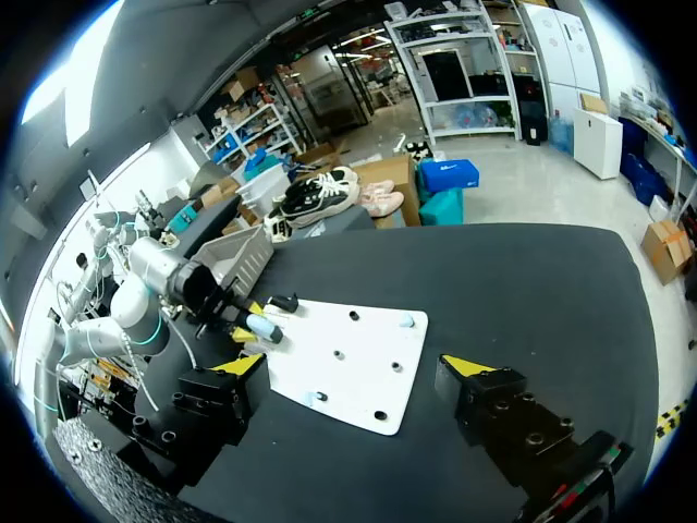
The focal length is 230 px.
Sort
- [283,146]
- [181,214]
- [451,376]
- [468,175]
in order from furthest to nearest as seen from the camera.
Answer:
[283,146] → [181,214] → [468,175] → [451,376]

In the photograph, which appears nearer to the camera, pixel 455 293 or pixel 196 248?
pixel 455 293

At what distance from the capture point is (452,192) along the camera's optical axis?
3.813ft

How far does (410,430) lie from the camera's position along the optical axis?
0.656 feet

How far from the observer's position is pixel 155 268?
0.311 meters

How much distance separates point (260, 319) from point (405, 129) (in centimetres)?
399.8

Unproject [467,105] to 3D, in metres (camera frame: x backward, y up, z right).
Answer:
(-2.006, 2.079, 1.409)

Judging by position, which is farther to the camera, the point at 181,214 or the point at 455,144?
the point at 455,144

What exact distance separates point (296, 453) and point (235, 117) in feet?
14.509

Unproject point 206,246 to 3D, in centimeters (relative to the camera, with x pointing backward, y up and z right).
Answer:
(-66.9, 9.2, -50.3)

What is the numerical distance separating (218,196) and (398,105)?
4.652m

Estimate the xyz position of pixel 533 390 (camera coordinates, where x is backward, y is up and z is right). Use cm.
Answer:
(-16.6, -12.5, 19.2)

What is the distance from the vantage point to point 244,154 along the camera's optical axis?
11.437 feet

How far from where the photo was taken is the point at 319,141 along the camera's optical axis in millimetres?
3484

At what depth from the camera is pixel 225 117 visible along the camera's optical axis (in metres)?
2.899

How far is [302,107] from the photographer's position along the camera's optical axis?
2.777 metres

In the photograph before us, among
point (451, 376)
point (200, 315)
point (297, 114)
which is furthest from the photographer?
point (297, 114)

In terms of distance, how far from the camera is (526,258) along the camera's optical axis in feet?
0.886

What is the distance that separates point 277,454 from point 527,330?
1.168ft

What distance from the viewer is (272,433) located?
24.9cm

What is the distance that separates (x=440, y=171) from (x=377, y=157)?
1.080m

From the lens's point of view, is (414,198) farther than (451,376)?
Yes

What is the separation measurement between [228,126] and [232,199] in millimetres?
3057
